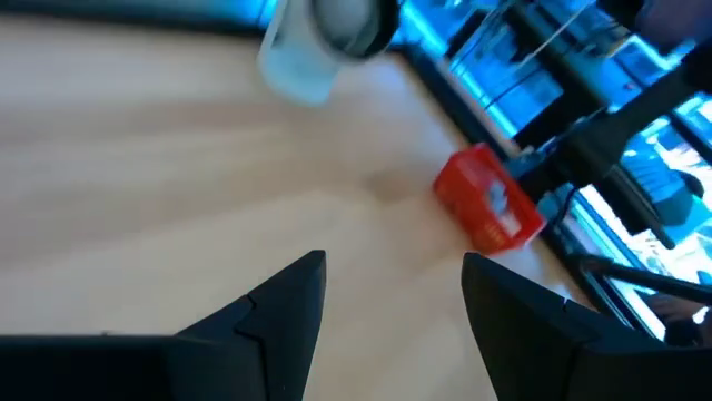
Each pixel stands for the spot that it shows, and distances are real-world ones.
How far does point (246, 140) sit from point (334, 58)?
134 mm

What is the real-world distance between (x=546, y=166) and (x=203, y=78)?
0.52 metres

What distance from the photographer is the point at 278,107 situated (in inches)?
17.58

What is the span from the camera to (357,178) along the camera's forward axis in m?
0.45

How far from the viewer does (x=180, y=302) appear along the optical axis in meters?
0.27

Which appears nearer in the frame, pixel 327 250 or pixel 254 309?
pixel 254 309

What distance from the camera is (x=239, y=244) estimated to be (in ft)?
1.05

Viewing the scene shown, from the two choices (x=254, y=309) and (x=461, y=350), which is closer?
(x=254, y=309)

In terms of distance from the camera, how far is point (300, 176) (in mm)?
404

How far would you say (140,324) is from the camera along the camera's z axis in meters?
0.25

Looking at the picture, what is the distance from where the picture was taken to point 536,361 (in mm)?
68

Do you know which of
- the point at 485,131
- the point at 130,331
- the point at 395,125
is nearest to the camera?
the point at 130,331

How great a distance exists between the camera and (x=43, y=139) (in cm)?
27.9

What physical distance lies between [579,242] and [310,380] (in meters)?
0.56

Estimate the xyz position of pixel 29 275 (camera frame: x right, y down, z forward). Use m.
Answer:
(-0.212, 0.046, 0.230)

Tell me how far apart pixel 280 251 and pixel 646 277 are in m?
0.55

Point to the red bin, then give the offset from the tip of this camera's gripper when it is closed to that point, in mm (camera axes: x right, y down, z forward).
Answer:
(487,201), offset (160, -23, 366)

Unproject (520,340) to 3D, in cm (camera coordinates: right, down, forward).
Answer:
(3.3, 2.8, 7.3)
